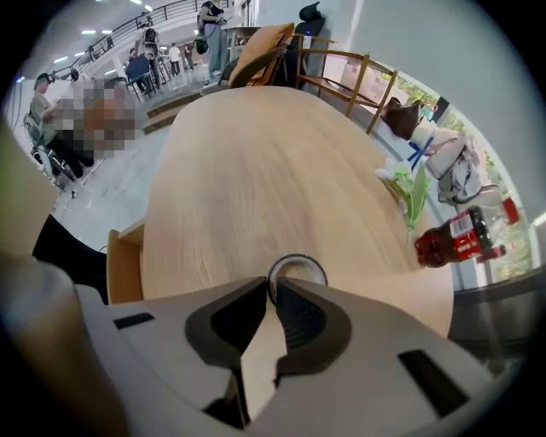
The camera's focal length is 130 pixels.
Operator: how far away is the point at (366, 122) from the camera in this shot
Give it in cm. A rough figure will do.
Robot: It's 65 cm away.
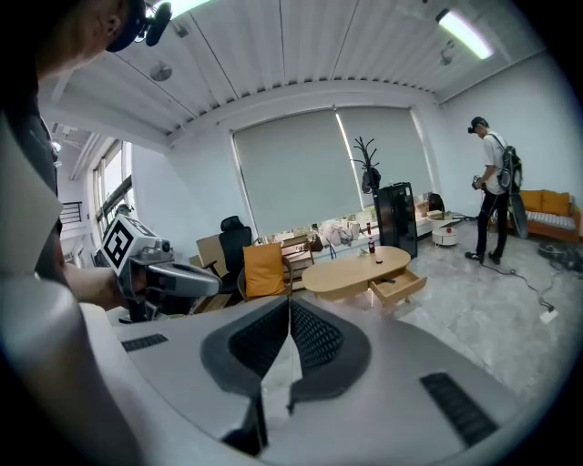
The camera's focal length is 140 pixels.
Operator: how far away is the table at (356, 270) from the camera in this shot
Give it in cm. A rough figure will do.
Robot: It's 106 cm away.
